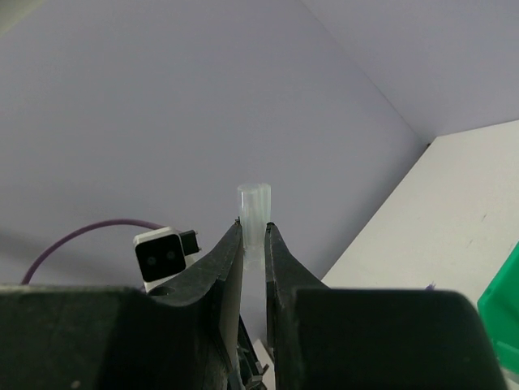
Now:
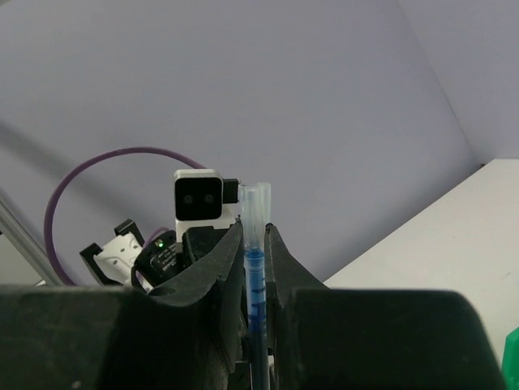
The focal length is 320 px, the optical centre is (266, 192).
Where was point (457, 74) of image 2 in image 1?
[383, 70]
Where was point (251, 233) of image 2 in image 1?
moved
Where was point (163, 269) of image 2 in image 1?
hidden
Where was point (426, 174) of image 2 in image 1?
[381, 165]
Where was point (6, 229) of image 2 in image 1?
out of view
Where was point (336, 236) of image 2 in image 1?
[314, 244]
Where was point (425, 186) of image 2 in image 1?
[383, 177]
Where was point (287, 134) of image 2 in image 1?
[242, 159]
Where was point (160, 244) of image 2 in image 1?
hidden
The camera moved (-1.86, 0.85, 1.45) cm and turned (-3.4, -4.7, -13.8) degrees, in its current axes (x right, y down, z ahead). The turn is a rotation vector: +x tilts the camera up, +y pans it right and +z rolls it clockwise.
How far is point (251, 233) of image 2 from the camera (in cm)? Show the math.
Match in image 1: it moved, so can't triangulate
Depth ~ 14.6 cm
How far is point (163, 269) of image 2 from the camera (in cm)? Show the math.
Match in image 1: hidden, so can't triangulate
Depth ~ 30.7 cm
